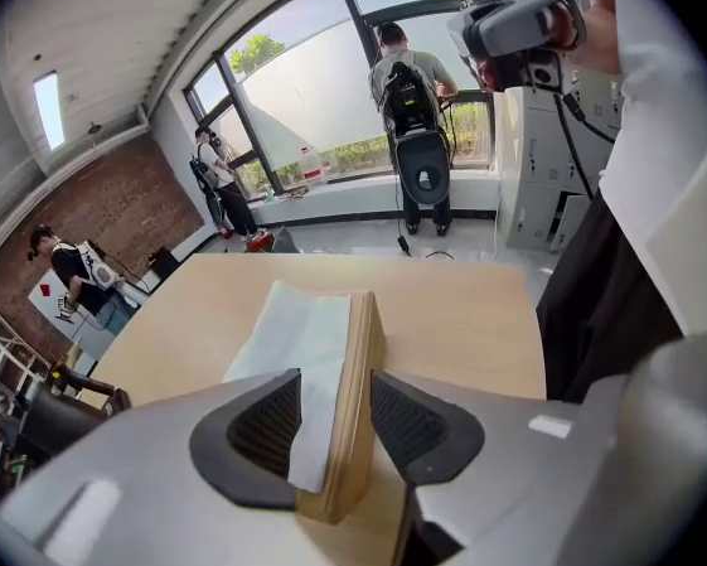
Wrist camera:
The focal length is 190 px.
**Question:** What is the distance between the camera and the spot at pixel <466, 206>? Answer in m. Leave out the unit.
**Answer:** 1.493

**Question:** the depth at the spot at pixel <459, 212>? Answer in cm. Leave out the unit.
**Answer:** 156.2

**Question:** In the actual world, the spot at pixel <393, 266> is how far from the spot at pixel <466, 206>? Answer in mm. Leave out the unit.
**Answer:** 1655

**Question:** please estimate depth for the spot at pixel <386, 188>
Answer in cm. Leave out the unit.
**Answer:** 167.5

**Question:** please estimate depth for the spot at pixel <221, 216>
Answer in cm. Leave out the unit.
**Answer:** 228.1

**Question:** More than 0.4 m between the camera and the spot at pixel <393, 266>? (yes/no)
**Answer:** no

